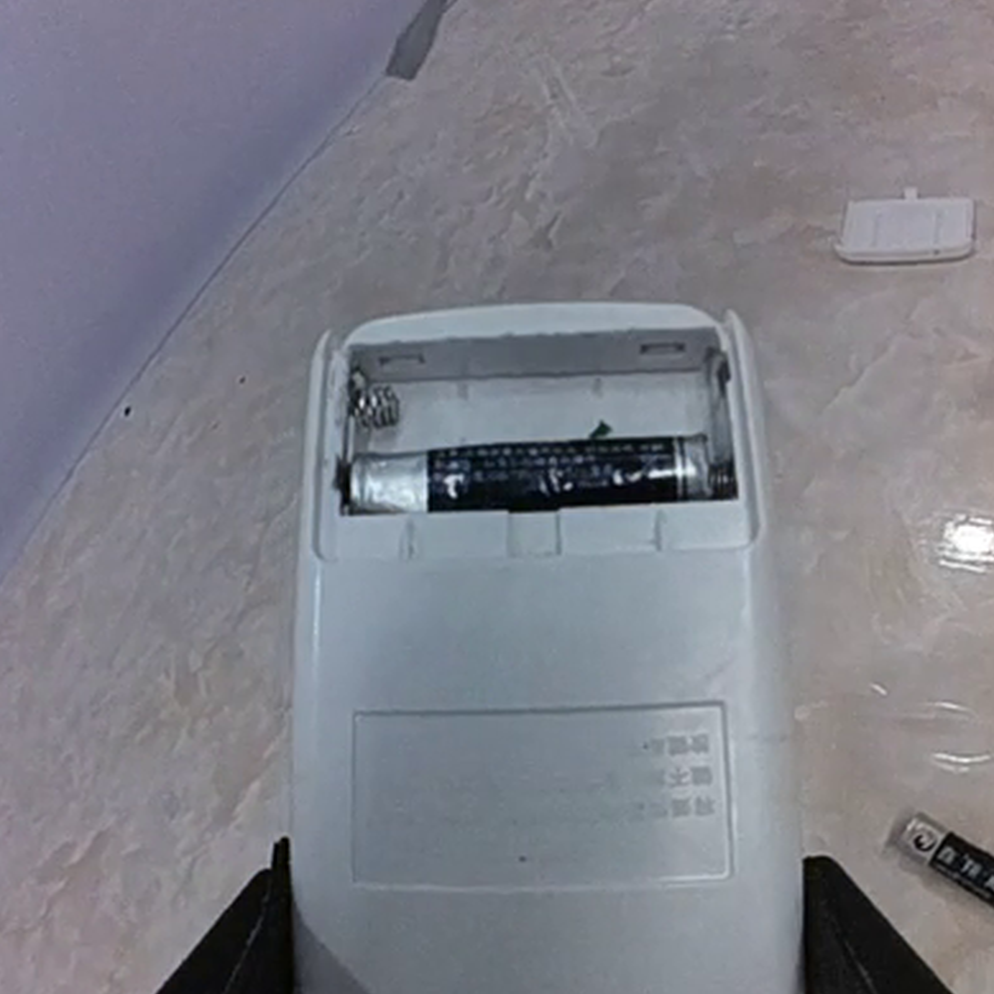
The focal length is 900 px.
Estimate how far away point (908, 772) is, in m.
0.198
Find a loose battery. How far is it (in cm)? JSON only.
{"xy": [977, 867], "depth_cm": 17.0}
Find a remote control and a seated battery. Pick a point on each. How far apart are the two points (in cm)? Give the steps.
Remote control: at (542, 691), depth ≈ 9.0 cm
Seated battery: at (530, 471), depth ≈ 10.5 cm
Offset across the image ≈ 2.2 cm
Depth offset = 10.5 - 9.0 = 1.5 cm
Total distance = √(offset across the image² + depth offset²) = √(2.2² + 1.5²) = 2.7 cm
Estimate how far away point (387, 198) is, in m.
0.502
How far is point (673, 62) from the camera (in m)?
0.451
